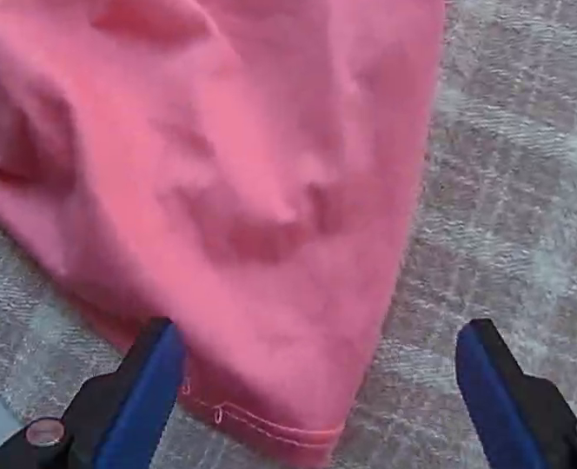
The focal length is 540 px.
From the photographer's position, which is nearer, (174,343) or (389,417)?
(174,343)

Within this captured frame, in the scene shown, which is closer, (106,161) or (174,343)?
(174,343)

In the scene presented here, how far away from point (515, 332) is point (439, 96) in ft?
0.25

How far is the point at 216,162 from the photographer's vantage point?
15.8 centimetres

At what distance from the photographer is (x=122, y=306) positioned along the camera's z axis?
0.509 ft

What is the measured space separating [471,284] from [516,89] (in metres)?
0.07

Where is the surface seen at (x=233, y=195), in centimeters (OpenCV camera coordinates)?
(-1.6, -1.1, 15.5)

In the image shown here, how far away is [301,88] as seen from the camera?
16.0cm

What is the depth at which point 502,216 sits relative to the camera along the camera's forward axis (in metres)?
0.15

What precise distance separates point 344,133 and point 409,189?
2.5 cm

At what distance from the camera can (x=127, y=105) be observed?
164 millimetres

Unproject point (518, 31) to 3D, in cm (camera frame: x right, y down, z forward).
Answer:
(7.8, -6.8, 16.0)

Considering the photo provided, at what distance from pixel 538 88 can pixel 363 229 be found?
0.247ft

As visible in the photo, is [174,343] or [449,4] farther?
[449,4]

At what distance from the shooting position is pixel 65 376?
163 millimetres

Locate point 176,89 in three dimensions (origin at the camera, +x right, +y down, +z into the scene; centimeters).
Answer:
(-3.6, -4.6, 16.4)

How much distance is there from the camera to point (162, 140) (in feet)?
0.53

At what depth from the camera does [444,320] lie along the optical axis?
5.92 inches

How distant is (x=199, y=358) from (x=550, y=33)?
0.509 feet

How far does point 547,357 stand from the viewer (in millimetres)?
143

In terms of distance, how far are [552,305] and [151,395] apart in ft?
0.38
